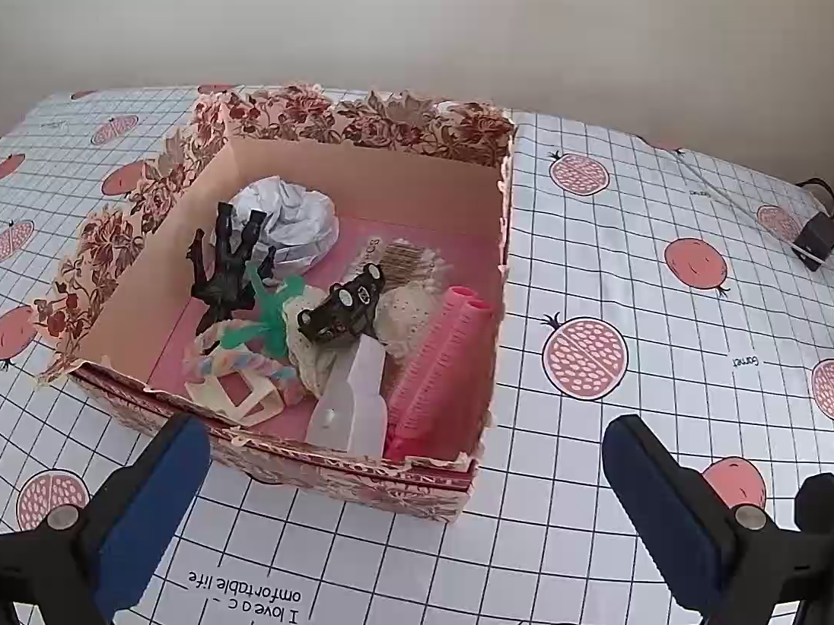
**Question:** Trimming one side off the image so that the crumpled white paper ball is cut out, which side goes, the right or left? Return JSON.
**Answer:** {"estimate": "left"}

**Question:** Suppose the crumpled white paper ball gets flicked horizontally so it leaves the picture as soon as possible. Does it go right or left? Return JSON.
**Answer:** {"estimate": "left"}

